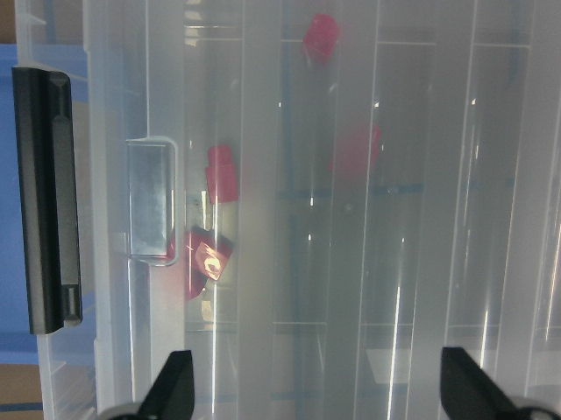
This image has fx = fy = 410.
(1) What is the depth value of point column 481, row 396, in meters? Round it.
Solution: 0.11
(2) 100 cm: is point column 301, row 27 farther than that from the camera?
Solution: no
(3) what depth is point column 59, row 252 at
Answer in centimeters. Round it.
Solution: 28
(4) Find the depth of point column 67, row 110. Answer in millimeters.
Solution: 274
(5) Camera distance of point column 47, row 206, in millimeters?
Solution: 274
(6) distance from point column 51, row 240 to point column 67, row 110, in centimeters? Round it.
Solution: 9
